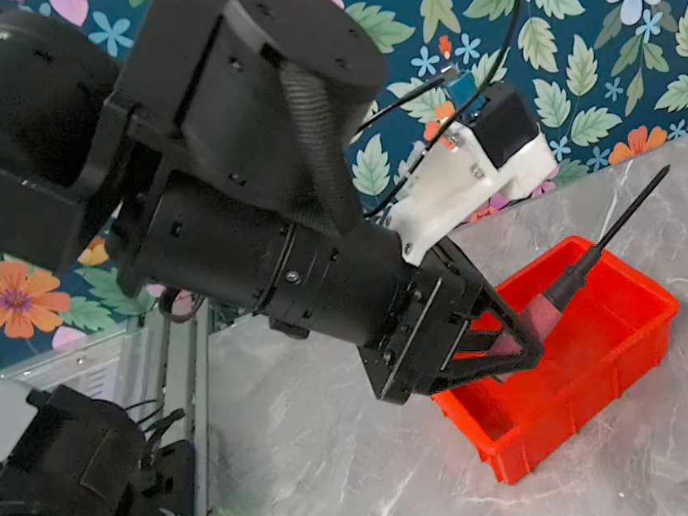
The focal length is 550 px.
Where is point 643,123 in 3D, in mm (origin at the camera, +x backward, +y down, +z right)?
(-716, -183, 424)

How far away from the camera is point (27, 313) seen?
755 millimetres

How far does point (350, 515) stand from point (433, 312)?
0.250 m

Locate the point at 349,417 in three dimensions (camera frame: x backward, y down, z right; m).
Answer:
(-0.514, 0.137, 0.009)

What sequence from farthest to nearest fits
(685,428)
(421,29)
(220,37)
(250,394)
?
1. (421,29)
2. (250,394)
3. (685,428)
4. (220,37)

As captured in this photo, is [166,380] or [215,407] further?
[166,380]

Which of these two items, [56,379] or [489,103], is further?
[56,379]

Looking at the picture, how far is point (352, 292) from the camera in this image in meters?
0.258

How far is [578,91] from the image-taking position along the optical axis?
2.258ft

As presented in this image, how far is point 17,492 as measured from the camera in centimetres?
37.1

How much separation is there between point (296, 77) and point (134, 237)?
0.091 meters

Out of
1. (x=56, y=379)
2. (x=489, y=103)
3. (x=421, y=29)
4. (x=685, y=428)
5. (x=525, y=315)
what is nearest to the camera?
(x=489, y=103)

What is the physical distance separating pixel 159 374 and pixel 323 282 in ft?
1.473

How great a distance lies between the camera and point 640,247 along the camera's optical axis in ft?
1.793

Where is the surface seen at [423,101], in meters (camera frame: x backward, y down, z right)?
(-0.679, -0.176, 0.102)

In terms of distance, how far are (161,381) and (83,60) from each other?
0.446 meters

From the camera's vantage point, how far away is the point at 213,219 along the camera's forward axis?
0.236m

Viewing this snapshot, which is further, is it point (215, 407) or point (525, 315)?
point (215, 407)

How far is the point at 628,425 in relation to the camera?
39.5 cm

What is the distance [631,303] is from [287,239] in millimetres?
328

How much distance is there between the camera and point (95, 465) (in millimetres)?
405

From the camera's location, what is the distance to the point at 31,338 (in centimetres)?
77.1

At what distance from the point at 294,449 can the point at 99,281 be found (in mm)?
351
